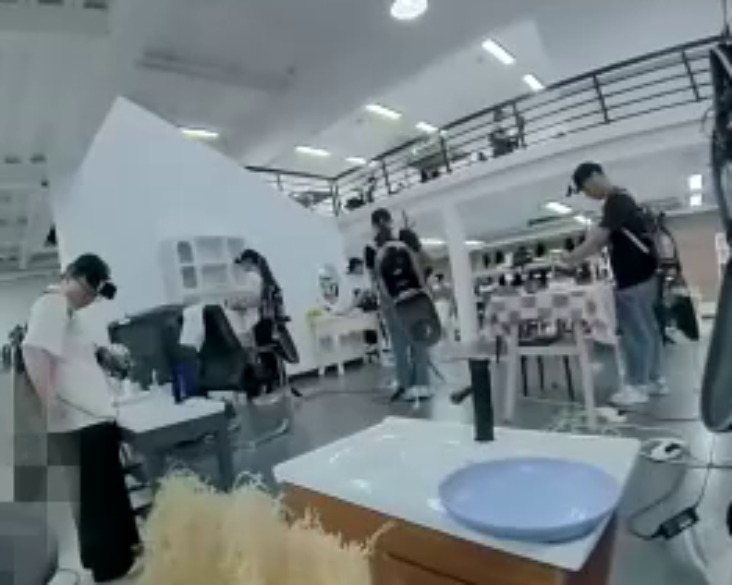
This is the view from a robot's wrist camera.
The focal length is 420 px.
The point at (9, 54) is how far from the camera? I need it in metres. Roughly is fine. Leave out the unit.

1.8

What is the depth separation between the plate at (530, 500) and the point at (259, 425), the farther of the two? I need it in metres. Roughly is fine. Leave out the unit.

2.5

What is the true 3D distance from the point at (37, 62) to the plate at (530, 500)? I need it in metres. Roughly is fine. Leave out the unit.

3.0

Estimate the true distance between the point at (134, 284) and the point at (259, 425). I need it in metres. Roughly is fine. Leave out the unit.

1.6

